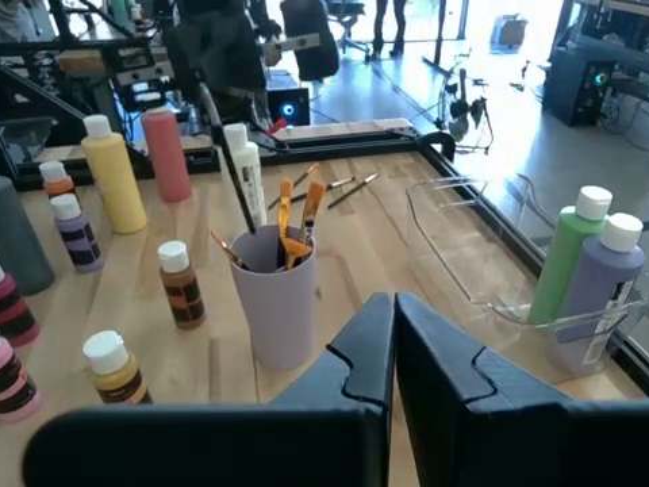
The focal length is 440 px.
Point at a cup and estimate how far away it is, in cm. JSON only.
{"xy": [276, 292], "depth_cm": 37.8}
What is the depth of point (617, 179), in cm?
256.9
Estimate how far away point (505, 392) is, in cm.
6.1
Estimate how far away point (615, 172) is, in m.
2.651
